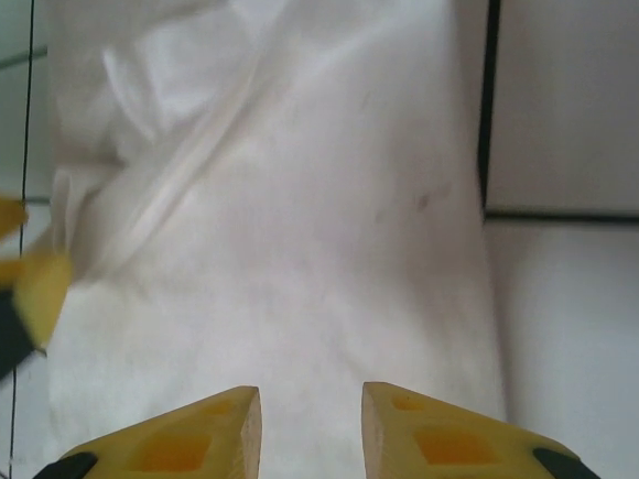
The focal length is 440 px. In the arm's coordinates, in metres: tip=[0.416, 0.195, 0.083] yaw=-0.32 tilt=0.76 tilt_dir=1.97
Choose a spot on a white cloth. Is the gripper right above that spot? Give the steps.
White cloth: pixel (268, 220)
Where the gripper would land: (415, 358)
Error right in the picture ≈ -0.060 m
Error up in the picture ≈ 0.053 m
Picture right, in the arm's axes = (cos(yaw), sin(yaw)) = (cos(-0.32), sin(-0.32)) = (0.949, -0.315)
Picture up, in the arm's axes = (-sin(yaw), cos(yaw)) = (0.315, 0.949)
Move = error right × picture right + error up × picture up = -0.060 × (0.949, -0.315) + 0.053 × (0.315, 0.949) = (-0.040, 0.069) m
New position = tip + move = (0.416, 0.195) + (-0.040, 0.069) = (0.376, 0.264) m
Distance to move = √((-0.040)² + 0.069²) = 0.080 m
Lined up (within 0.02 m)? 0.080 ≥ 0.02, so no
